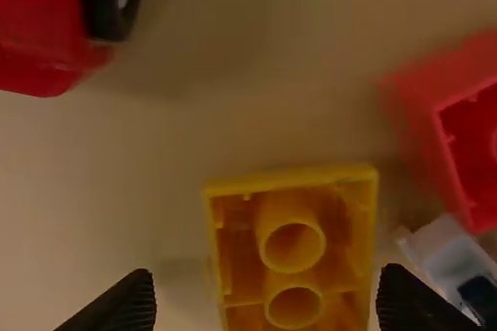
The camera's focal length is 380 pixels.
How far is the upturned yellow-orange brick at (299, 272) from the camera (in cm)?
8.1
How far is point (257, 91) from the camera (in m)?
0.085
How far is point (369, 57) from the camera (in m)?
0.085
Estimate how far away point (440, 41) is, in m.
0.086
